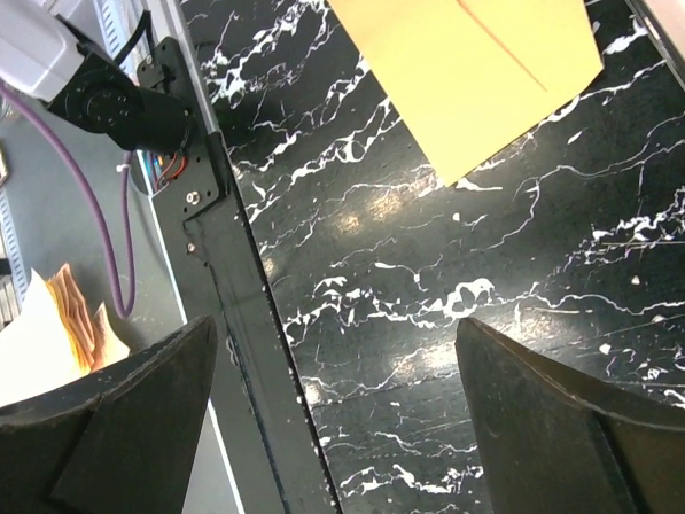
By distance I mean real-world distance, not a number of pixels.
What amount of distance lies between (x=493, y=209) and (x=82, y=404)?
0.305 meters

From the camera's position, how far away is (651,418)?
0.066 m

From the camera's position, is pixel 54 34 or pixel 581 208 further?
pixel 54 34

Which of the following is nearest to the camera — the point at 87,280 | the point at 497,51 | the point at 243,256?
the point at 497,51

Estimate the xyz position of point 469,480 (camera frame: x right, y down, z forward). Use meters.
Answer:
(0.100, 0.175, 0.346)

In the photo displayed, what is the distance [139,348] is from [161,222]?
162mm

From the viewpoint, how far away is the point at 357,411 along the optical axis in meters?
0.397

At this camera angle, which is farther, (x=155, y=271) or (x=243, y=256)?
(x=155, y=271)

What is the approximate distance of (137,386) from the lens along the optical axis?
0.091 metres

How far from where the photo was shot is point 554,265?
311 millimetres

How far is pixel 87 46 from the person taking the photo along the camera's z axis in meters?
0.365

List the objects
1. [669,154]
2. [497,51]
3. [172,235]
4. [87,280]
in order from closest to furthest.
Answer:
[669,154]
[497,51]
[172,235]
[87,280]

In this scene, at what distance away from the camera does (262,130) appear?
17.49 inches

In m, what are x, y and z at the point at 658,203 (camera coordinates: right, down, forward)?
(0.197, -0.033, 0.280)

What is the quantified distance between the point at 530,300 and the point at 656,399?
0.319 feet

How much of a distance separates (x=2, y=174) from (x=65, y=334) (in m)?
0.354

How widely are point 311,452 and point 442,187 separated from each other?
272 millimetres

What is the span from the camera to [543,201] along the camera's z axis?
31.5 centimetres

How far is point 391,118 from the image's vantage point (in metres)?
0.372

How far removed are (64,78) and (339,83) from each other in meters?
0.224

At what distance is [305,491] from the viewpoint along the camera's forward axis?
42.7cm

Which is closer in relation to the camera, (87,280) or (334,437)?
(334,437)

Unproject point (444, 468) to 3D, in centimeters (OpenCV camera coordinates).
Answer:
(8.2, 17.0, 35.6)
